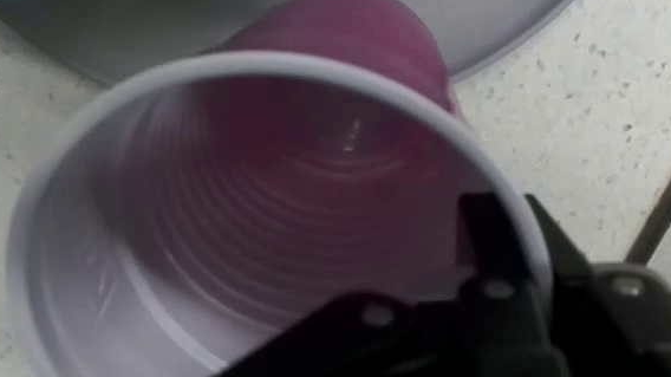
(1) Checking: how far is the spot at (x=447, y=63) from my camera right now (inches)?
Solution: Approximately 12in
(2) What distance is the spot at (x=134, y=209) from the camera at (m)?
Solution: Approximately 0.19m
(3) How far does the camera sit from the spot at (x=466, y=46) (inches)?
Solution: Approximately 11in
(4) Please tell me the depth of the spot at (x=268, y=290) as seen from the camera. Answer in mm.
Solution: Approximately 211mm
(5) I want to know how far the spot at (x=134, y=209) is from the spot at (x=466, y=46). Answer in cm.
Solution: Approximately 15cm
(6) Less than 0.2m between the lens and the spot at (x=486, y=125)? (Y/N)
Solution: N
